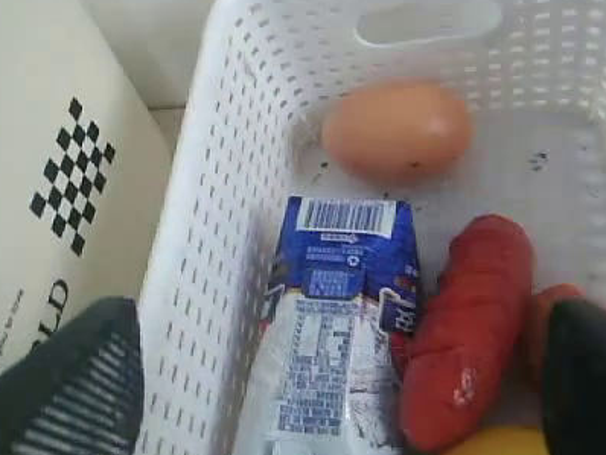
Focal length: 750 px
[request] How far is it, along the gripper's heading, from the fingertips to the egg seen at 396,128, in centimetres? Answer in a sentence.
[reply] Along the gripper's pointing direction, the egg seen at 396,128 lies ahead of the fingertips by 16.3 centimetres.
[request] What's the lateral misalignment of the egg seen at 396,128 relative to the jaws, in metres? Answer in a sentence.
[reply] Compared with the fingertips, the egg seen at 396,128 sits off to the side by 0.022 metres to the right.
